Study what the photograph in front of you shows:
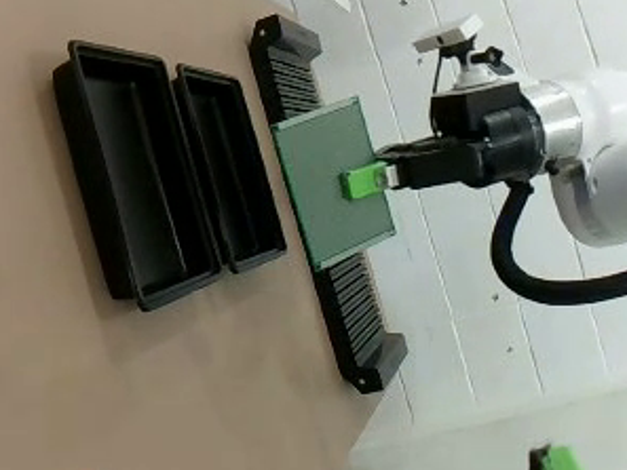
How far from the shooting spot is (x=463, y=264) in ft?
6.688

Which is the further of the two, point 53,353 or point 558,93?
point 558,93

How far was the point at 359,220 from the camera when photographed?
0.606m

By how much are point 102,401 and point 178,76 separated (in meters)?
0.297

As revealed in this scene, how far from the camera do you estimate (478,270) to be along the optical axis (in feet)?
6.659

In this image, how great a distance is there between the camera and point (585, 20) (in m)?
1.934

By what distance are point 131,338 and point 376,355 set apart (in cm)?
51.6

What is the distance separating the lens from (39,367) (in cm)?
41.8

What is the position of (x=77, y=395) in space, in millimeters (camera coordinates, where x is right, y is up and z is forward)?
(-144, -97, 443)

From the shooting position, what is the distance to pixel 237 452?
0.615m

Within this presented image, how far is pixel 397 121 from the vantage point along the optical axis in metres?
2.100

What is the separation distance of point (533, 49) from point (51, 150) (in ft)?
5.712

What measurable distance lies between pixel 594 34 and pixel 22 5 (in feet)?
5.826

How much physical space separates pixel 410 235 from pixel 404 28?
0.578 metres

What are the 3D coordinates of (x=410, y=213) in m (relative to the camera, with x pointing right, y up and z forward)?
(0.265, 0.058, 2.075)

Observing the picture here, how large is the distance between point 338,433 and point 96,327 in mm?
435

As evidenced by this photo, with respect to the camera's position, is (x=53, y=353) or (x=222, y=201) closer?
(x=53, y=353)

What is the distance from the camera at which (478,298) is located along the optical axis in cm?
203.0

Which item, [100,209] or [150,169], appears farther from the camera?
[150,169]

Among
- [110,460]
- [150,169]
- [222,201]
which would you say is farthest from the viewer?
[222,201]

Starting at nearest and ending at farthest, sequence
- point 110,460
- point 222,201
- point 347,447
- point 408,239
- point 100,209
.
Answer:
point 110,460, point 100,209, point 222,201, point 347,447, point 408,239

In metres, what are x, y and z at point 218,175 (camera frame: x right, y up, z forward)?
(-0.090, 0.056, 0.715)

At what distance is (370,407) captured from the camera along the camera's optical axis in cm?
97.8
